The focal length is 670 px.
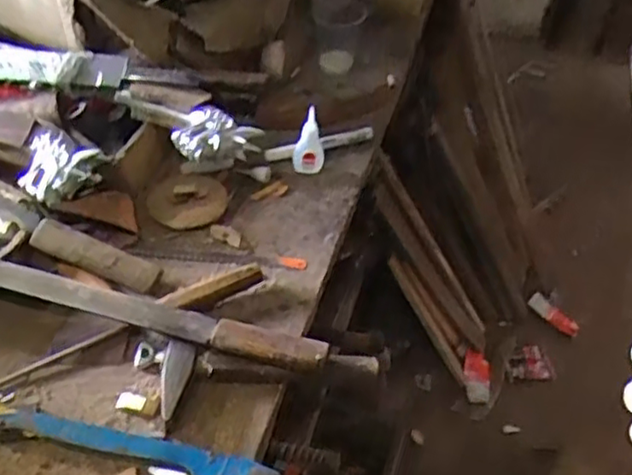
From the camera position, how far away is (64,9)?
30.31 inches

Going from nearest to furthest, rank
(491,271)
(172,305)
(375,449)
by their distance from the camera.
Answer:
1. (172,305)
2. (375,449)
3. (491,271)

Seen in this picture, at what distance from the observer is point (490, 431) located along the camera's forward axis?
1378 mm

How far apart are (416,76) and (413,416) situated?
0.67m

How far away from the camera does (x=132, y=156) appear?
73.8cm

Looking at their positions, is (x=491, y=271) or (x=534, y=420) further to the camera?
(x=491, y=271)

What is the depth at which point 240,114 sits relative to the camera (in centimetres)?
86.8

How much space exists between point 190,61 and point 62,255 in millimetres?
327

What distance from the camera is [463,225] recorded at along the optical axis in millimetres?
1464

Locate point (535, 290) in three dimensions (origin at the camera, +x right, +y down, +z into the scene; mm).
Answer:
(543, 130, 1650)

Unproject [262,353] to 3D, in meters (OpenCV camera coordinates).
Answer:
(-0.046, 0.100, 0.574)

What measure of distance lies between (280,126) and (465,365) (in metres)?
0.83

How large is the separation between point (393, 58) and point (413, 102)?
0.652 ft

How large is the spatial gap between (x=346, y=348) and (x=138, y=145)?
503mm

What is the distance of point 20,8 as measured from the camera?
0.81 meters

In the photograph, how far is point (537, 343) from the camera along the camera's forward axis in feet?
5.12

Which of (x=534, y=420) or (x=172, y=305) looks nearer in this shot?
(x=172, y=305)

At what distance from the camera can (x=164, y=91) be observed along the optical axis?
0.71 meters

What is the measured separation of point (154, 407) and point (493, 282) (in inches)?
44.12

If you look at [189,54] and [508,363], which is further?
[508,363]

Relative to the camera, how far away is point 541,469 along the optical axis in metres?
1.30

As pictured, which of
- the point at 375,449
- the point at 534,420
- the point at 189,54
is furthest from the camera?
the point at 534,420

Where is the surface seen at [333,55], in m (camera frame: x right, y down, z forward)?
(0.024, -0.251, 0.918)
